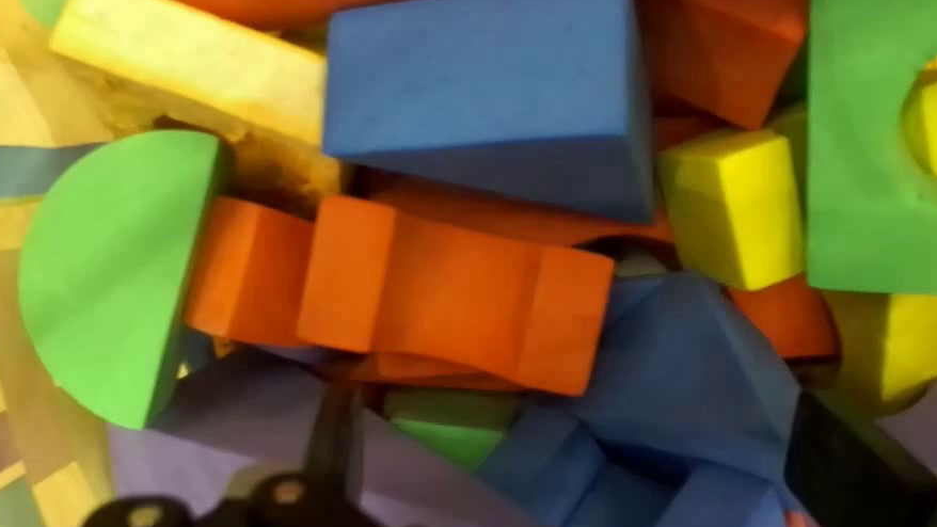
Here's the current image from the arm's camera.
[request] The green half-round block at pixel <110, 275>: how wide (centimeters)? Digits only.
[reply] 4.1
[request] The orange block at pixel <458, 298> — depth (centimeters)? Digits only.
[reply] 20.5
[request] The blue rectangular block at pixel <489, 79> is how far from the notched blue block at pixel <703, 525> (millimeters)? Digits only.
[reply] 114
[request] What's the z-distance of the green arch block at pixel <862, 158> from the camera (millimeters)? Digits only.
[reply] 182
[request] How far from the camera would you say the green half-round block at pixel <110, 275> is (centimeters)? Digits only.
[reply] 20.1
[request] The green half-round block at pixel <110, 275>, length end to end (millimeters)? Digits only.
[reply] 71
